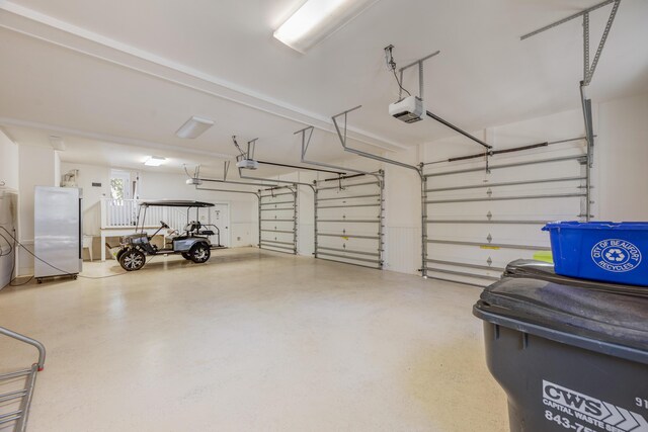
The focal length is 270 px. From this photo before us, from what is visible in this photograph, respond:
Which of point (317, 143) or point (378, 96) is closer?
point (378, 96)

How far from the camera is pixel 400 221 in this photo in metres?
6.32

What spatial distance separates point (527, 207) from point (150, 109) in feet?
20.2

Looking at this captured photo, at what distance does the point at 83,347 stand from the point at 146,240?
453cm

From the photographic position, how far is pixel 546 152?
4.30 metres

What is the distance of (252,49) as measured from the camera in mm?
2496

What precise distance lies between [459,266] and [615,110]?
3240 millimetres

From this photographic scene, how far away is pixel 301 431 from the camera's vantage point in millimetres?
1579

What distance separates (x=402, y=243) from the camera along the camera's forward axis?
626 centimetres

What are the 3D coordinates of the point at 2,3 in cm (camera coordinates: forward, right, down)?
(193, -235, -155)

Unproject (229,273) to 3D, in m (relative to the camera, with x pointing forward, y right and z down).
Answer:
(6.14, -2.19, 1.34)

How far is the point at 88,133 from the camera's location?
193 inches

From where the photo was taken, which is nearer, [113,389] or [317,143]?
[113,389]

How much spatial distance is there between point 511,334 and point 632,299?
0.41 meters

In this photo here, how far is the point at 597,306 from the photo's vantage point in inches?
36.5

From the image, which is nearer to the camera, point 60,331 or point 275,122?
point 60,331

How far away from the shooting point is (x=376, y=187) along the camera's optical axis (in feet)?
22.7

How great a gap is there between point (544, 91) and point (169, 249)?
324 inches

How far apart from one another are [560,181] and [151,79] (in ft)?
19.3

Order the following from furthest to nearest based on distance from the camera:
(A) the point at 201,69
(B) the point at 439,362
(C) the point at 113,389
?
(A) the point at 201,69 > (B) the point at 439,362 > (C) the point at 113,389

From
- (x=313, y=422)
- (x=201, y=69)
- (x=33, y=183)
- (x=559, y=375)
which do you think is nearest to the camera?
(x=559, y=375)

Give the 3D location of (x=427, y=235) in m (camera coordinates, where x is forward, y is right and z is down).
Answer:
(5.73, 2.25, 0.42)

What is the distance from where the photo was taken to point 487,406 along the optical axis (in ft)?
5.90
